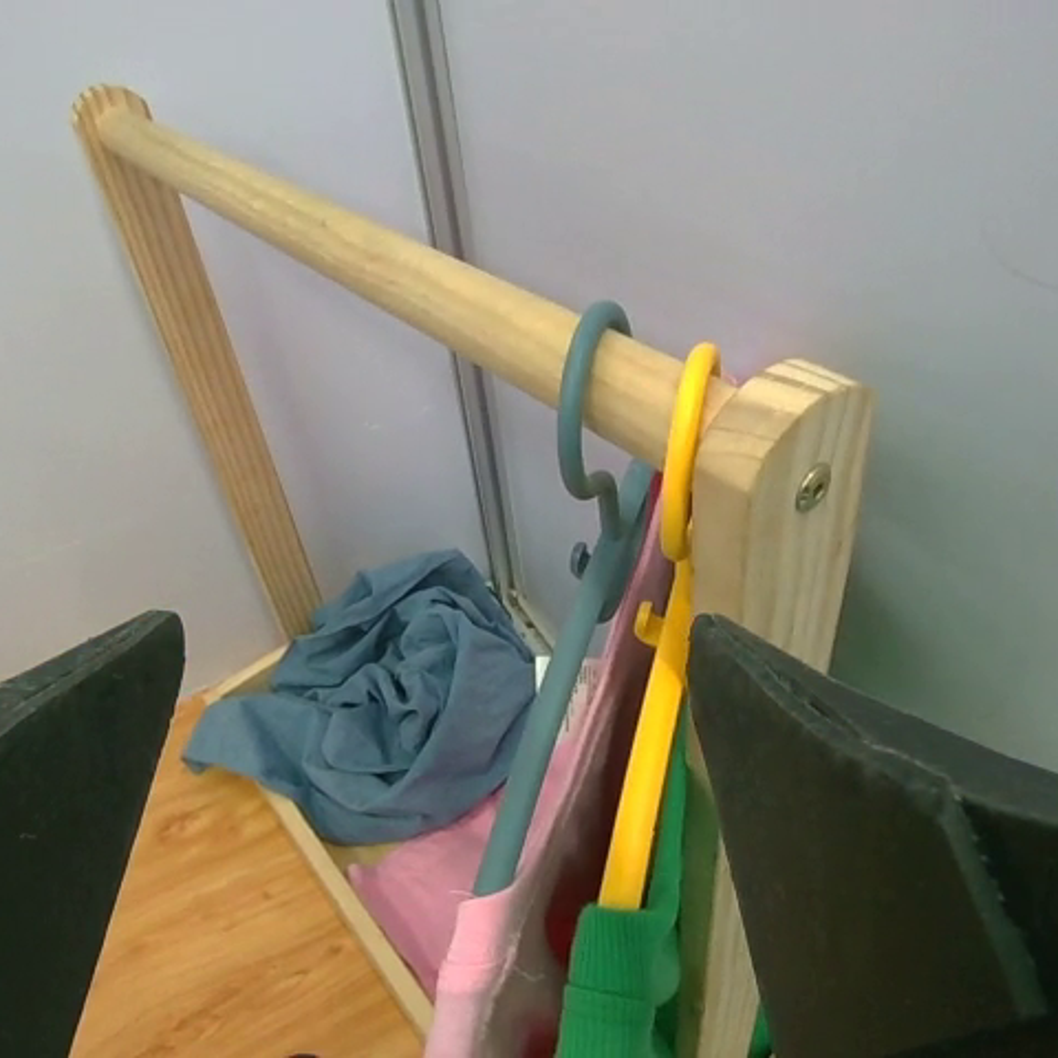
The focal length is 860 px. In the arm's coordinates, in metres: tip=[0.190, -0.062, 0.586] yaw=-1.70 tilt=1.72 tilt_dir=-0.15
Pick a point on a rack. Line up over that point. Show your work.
Rack: pixel (779, 463)
Where the gripper would land: (511, 961)
Gap right in the picture ≈ 0.074 m
Gap up in the picture ≈ 0.049 m
Picture right, in the arm's axes = (cos(yaw), sin(yaw)) = (cos(-1.70), sin(-1.70)) = (-0.129, -0.992)
Picture up, in the arm's axes = (-sin(yaw), cos(yaw)) = (0.992, -0.129)
Move = gap right × picture right + gap up × picture up = 0.074 × (-0.129, -0.992) + 0.049 × (0.992, -0.129) = (0.039, -0.080) m
Goal = tip + move = (0.190, -0.062) + (0.039, -0.080) = (0.229, -0.142) m
Distance to move = √(0.039² + (-0.080)²) = 0.089 m
Lined up to begin with (within 0.02 m)? 0.089 ≥ 0.02, so no
